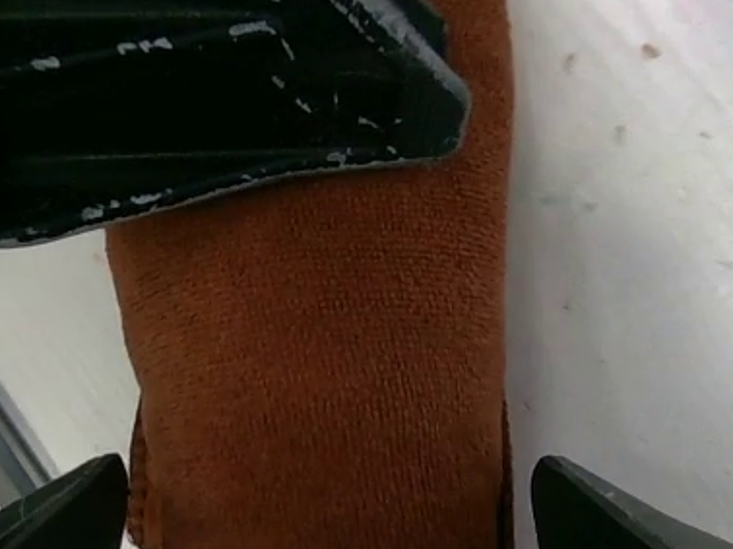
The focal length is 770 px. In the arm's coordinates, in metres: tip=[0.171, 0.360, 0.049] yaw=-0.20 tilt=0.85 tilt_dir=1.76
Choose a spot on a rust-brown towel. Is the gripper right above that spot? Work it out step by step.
Rust-brown towel: at (313, 322)
Where the gripper would land: (328, 474)
Gap right in the image ≈ 0.005 m
Gap up in the image ≈ 0.030 m
Image right, in the arm's axes = (cos(yaw), sin(yaw)) = (cos(-0.20), sin(-0.20)) = (0.980, -0.199)
Image up, in the arm's axes = (-sin(yaw), cos(yaw)) = (0.199, 0.980)
Move = gap right × image right + gap up × image up = 0.005 × (0.980, -0.199) + 0.030 × (0.199, 0.980) = (0.011, 0.028) m
New position = tip + move = (0.171, 0.360) + (0.011, 0.028) = (0.182, 0.388) m
Distance to move = √(0.011² + 0.028²) = 0.030 m
Lined up (within 0.02 m)? 0.030 ≥ 0.02, so no
